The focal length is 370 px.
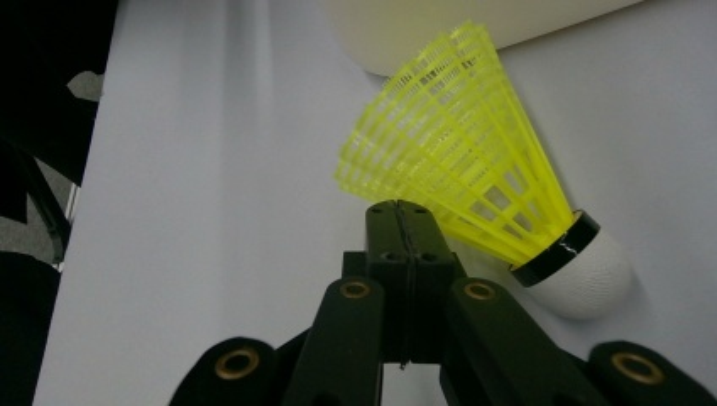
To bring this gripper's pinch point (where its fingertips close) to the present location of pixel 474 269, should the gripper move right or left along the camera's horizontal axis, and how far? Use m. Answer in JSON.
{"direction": "right", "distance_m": 0.024}

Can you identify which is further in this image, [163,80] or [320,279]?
[163,80]

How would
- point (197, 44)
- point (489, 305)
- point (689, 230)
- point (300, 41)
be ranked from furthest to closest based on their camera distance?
point (197, 44) > point (300, 41) > point (689, 230) > point (489, 305)

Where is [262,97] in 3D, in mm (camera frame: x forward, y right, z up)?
(192, -50, 55)

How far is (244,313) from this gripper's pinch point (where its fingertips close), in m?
0.070

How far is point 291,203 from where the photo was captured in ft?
0.517

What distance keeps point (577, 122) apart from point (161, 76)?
22.6 centimetres

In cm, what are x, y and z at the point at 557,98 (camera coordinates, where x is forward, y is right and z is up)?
(14.3, 7.8, 4.1)

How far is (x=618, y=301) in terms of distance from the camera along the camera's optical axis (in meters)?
0.103

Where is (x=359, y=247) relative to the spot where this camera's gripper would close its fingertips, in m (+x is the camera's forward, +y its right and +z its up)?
(0.027, -0.008, -0.010)

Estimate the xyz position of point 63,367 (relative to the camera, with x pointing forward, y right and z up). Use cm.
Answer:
(15.6, -12.5, -7.0)

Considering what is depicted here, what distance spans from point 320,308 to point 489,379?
0.029 metres

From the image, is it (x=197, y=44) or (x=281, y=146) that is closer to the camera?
(x=281, y=146)

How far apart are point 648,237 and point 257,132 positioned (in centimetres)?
16.2

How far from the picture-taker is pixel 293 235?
15.1cm

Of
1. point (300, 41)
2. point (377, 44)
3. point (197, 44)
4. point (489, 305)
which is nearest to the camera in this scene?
point (489, 305)

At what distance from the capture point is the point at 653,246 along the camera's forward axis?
4.41 inches

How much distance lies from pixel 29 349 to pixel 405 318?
0.813ft

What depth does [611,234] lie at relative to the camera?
0.383 feet

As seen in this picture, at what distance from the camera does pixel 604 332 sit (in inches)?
4.17

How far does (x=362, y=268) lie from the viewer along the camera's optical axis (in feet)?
0.282

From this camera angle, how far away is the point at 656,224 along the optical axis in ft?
0.375

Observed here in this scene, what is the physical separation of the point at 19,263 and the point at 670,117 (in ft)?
1.265

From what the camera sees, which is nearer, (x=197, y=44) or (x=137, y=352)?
(x=137, y=352)

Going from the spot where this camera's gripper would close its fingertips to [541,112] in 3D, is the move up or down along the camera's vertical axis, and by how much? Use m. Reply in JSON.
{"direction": "up", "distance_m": 0.042}

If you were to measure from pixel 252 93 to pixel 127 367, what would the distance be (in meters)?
0.138

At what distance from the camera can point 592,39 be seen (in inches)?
5.91
